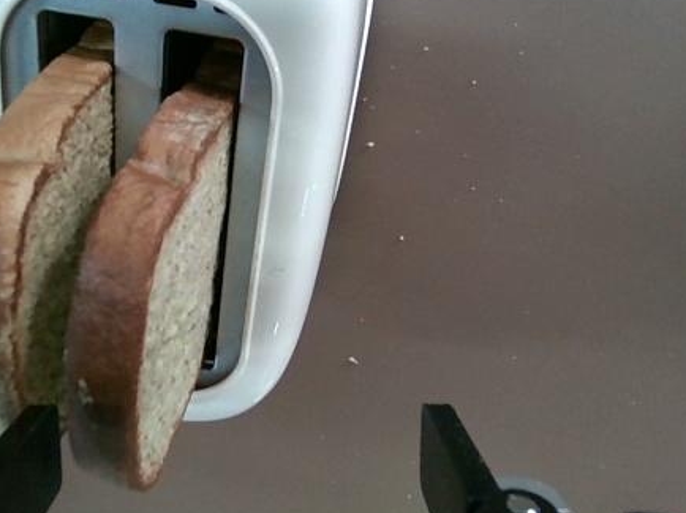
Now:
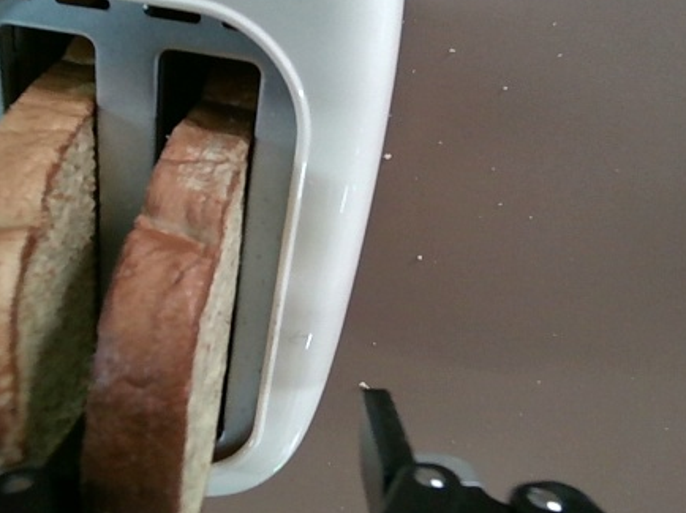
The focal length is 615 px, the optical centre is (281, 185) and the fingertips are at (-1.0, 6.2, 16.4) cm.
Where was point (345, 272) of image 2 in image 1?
[314, 225]
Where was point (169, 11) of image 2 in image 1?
out of view
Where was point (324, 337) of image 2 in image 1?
[297, 284]
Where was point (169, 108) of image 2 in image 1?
[171, 81]
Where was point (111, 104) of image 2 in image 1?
[126, 75]
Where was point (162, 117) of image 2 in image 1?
[165, 88]
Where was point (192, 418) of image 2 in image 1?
[156, 317]
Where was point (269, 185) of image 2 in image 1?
[250, 146]
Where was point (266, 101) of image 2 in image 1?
[248, 71]
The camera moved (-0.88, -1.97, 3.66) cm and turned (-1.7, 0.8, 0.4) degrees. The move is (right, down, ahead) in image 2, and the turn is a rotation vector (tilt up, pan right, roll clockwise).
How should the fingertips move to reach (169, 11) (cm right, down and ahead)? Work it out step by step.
Match in image 1: out of view, so can't triangulate
Depth by eye ≈ 14.5 cm
Right of the camera = (x - centre x) * depth / focal length = (169 - 281) * 14.5 / 615 = -2.6 cm
Down from the camera = (y - centre y) * depth / focal length = (11 - 185) * 14.5 / 615 = -4.1 cm
From the fingertips = (right, down, depth) - fingertips = (-2.6, -4.1, 14.5) - (-1.0, 6.2, 16.4) = (-1.6, -10.3, -1.9) cm
Between the fingers? no
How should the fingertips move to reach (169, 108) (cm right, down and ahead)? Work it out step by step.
Match in image 1: (171, 81)
Lens distortion: small
With the camera's turn undone = (171, 81) rotated by (1.7, -0.8, -0.4) degrees = (161, 63)
Shift in y = 63 - 108 = -45 px
Pixels from centre = 63 - 185 = -122 px
Depth = (focal length * move down - pixels from centre * move ahead) / shift = (615 * (-1.97) - (-122) * 3.66) / (-45) = (-1211.55 - (-446.52)) / (-45) = -765.03 / (-45) = 17.0 cm
Right of the camera = (x - centre x) * depth / focal length = (169 - 281) * 17.0 / 615 = -3.1 cm
Down from the camera = (y - centre y) * depth / focal length = (108 - 185) * 17.0 / 615 = -2.1 cm
From the fingertips = (right, down, depth) - fingertips = (-3.1, -2.1, 17.0) - (-1.0, 6.2, 16.4) = (-2.1, -8.3, 0.6) cm
Between the fingers? no
